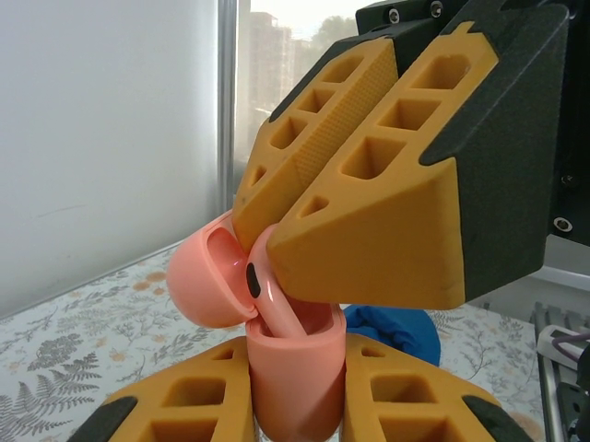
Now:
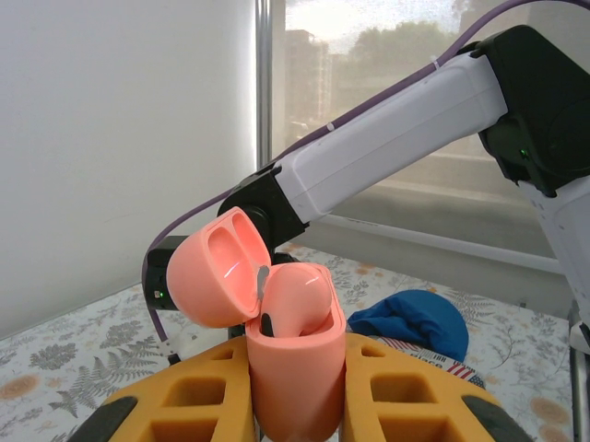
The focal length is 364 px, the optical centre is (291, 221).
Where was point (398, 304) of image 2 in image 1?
[370, 313]
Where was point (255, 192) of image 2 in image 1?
moved
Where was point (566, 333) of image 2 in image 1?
[533, 339]
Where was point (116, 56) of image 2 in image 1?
[50, 21]
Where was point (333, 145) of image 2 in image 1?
moved
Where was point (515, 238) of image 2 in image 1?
hidden
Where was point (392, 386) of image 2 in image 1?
on the gripper
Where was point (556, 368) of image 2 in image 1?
[527, 378]
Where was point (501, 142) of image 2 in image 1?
moved
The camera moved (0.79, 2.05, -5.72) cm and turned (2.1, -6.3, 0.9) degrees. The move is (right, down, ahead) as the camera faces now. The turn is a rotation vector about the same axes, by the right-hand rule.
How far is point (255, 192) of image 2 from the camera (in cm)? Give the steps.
Same point in image 1: it moved, so can't triangulate
Depth ≈ 30.0 cm
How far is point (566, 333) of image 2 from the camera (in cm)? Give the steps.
Same point in image 1: (533, 339)
Lens distortion: small
Corrected for the turn = (533, 339) rotated by (-2.1, 6.3, -0.9) degrees = (602, 360)
Shift in x = 602 - 566 = 36 px
Pixels from centre = 602 - 291 = 311 px
Depth = (focal length * move right - pixels from centre * move ahead) / shift = (364 * 0.79 - 311 * (-5.72)) / 36 = (287.56 - (-1778.92)) / 36 = 2066.48 / 36 = 57.4 cm
